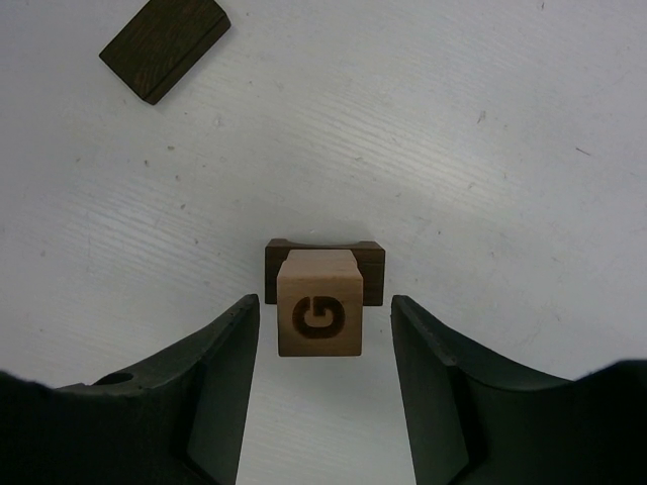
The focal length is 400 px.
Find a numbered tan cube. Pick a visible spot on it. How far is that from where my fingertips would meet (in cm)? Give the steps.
Where the fingertips would meet: pixel (327, 296), depth: about 14.9 cm
Numbered tan cube: pixel (319, 283), depth: about 13.1 cm
Forward = object depth - fingertip depth = 13.1 - 14.9 = -1.8 cm
Right of the fingertips: about -0.2 cm
Down from the fingertips: about -0.7 cm
Straight-line distance = sqrt(forward^2 + right^2 + down^2) = sqrt((-1.8)^2 + (-0.2)^2 + (-0.7)^2) = 1.9 cm
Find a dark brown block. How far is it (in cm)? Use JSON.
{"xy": [165, 39], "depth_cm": 18.5}
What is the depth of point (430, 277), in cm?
21.5
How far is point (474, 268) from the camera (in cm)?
21.6
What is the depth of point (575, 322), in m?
0.233
